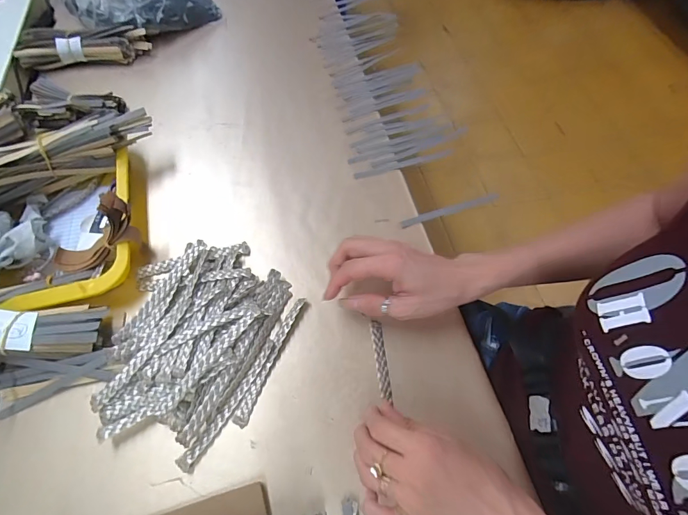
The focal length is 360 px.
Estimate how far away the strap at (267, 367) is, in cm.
36.6
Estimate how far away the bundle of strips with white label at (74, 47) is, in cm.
60.3
